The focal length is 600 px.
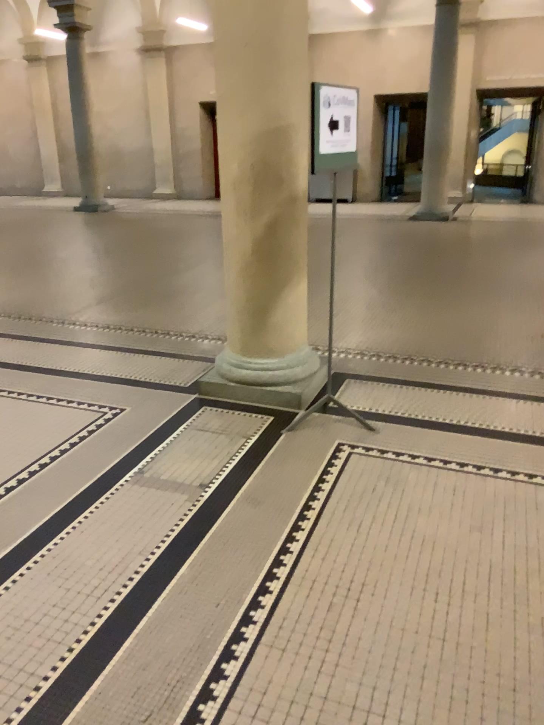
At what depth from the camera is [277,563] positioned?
2350mm

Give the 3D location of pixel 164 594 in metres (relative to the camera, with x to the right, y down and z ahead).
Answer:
(-0.39, 0.88, 2.20)

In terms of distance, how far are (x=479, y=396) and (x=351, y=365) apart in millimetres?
955

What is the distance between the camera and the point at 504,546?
7.99 feet

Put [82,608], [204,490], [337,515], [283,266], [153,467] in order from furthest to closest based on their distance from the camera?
[283,266]
[153,467]
[204,490]
[337,515]
[82,608]

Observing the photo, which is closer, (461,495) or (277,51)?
(461,495)

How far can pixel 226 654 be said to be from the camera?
194 cm

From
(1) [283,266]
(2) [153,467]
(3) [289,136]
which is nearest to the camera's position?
(2) [153,467]

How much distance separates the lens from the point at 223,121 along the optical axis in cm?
338

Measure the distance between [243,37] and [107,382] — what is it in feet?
7.70

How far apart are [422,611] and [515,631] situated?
0.31m

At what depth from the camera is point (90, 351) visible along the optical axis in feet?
15.6

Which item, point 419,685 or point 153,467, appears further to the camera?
point 153,467

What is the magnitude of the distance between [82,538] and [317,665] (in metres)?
1.15

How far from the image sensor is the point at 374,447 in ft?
10.6

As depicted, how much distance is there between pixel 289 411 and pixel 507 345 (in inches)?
79.4

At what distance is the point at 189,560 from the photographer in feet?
7.80

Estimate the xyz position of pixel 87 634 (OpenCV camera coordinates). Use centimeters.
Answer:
(-62, 94, 202)

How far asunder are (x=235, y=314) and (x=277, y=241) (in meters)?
0.55

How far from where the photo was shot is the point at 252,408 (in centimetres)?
377

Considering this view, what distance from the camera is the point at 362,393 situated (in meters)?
3.90

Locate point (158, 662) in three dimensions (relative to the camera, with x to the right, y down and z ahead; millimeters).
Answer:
(-359, 987, 1918)

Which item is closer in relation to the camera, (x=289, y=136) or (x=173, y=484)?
(x=173, y=484)
